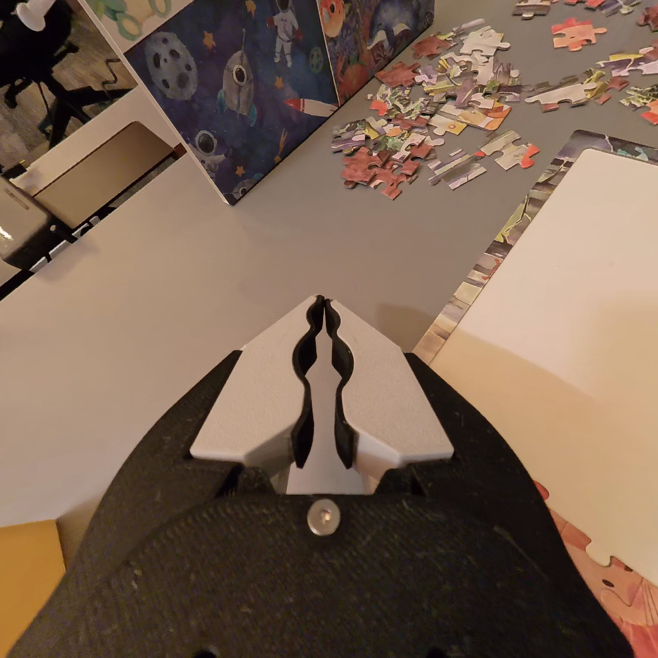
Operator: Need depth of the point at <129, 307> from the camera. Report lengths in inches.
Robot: Around 9.2in.
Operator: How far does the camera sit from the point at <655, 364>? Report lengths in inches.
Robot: 6.0in or so.
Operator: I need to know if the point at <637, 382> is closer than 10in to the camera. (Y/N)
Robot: Y
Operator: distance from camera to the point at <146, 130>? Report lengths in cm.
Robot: 32.6cm or so.
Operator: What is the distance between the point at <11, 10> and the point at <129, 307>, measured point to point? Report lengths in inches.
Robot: approx 78.3in
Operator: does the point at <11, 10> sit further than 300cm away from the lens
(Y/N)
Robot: N
